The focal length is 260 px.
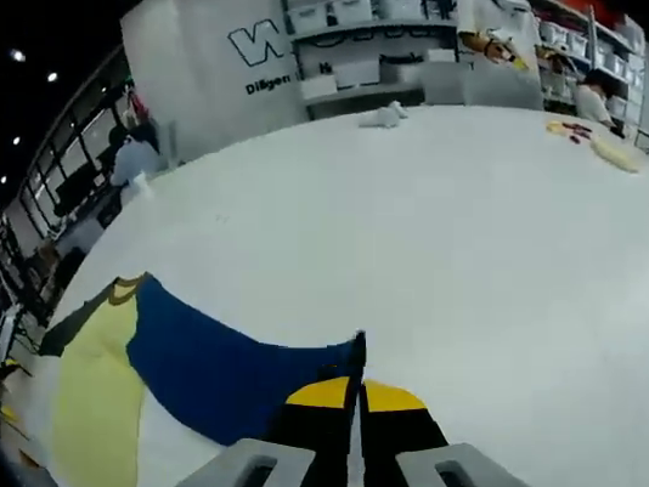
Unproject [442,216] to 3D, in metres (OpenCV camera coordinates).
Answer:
(0.159, -0.038, 0.322)

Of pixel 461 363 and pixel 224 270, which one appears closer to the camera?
pixel 461 363

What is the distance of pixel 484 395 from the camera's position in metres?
0.15

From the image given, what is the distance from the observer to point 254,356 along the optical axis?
229 millimetres

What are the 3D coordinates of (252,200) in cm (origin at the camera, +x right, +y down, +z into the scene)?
(-14.2, -8.4, 48.8)

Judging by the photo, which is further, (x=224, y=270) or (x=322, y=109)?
(x=322, y=109)

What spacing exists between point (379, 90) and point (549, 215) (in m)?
1.85

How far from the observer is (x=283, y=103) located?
7.467 feet

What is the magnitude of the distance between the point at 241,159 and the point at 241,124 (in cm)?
200.8

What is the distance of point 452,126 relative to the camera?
60.2 centimetres

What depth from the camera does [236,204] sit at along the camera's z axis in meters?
0.50

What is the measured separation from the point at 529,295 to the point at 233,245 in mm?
401

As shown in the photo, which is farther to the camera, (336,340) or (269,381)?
(336,340)

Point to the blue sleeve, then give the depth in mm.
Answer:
(209, 366), 228 mm

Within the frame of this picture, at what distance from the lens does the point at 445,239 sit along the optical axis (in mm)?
288

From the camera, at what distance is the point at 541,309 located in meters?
0.18

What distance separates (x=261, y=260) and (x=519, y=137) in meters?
0.69

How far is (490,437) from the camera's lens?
0.394ft
